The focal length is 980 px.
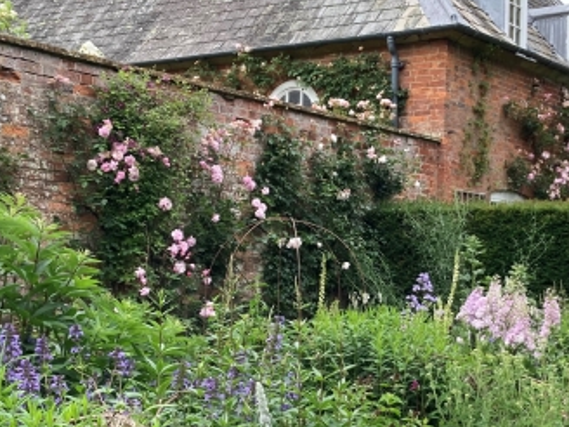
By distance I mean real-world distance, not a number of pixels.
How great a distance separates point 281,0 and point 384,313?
27.5 feet

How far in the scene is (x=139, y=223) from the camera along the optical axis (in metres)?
8.06

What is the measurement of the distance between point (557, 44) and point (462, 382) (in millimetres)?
11197

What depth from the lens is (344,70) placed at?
1291 cm

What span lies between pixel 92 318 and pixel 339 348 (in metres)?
1.60

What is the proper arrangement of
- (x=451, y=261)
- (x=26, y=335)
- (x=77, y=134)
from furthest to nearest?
(x=451, y=261) → (x=77, y=134) → (x=26, y=335)

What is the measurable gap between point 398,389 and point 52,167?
386 centimetres

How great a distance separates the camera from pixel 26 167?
7.55m

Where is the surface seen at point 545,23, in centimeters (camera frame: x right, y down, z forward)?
(394, -285, 1504)

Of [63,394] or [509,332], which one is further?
[509,332]

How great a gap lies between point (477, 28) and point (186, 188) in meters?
5.34

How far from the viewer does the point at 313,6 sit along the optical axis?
13492mm

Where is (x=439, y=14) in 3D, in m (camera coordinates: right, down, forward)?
(1.90, -2.40, 12.20)

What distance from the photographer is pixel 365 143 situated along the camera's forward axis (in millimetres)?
10872

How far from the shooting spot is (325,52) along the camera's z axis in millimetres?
13119

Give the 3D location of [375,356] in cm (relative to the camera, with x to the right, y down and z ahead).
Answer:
(49, 76, 519)

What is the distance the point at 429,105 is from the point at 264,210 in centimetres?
404

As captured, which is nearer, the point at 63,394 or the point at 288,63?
the point at 63,394

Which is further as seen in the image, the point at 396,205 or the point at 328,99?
the point at 328,99

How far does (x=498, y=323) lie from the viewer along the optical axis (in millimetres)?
5474

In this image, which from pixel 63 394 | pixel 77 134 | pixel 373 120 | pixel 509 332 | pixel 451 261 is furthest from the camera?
pixel 373 120

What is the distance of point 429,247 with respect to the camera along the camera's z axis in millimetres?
10213

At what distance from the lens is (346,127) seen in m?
10.6
